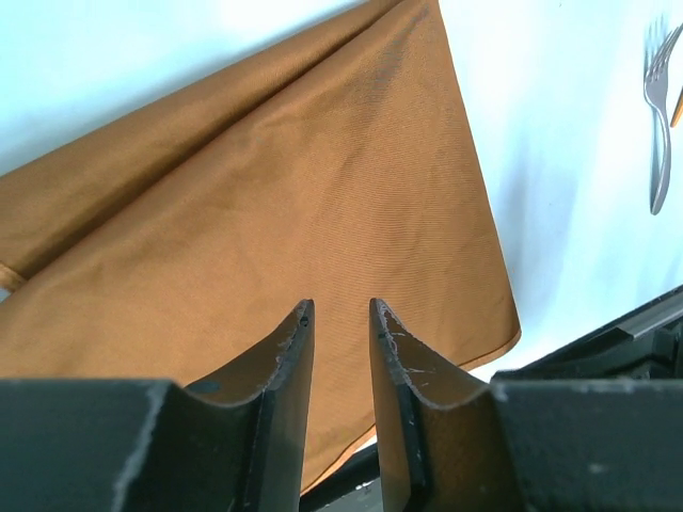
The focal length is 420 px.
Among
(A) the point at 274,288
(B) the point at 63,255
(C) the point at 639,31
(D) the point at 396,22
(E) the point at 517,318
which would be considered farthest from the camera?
(E) the point at 517,318

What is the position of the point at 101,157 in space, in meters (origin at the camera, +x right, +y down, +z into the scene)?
(-0.095, -0.038, 0.164)

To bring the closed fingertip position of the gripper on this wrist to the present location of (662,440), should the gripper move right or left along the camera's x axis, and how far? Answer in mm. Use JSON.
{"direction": "right", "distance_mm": 26}

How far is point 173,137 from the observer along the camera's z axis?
172mm

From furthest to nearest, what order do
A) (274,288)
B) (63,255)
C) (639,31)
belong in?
(639,31)
(274,288)
(63,255)

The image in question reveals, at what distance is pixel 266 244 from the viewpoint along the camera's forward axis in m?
0.212

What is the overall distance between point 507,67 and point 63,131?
224 mm

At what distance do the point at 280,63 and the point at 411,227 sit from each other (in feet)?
0.388

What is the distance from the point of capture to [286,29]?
17.8 centimetres

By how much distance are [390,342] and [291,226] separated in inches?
4.92

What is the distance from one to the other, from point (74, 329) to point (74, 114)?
94 millimetres

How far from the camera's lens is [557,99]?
0.862ft

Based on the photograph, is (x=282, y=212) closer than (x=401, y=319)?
Yes

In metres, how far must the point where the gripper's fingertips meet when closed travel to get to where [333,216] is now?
0.083

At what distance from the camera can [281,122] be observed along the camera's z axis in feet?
0.621

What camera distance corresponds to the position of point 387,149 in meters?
0.221

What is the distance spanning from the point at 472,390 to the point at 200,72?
0.531ft

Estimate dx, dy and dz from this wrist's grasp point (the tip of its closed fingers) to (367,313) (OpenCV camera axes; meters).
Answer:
(0.017, 0.019, 0.113)

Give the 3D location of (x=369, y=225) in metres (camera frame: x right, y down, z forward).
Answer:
(0.015, -0.016, 0.236)

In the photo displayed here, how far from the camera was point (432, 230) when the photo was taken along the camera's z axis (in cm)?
25.8

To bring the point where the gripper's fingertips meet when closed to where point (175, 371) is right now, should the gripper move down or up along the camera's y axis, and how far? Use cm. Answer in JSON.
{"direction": "down", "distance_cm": 4.4}

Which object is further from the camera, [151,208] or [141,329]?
[141,329]

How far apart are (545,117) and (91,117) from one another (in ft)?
0.829

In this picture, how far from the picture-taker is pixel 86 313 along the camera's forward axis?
18.6cm

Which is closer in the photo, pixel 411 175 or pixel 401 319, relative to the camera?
pixel 411 175

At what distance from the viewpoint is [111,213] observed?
0.175 meters

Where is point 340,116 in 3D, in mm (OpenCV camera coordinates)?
(-1, -67, 202)
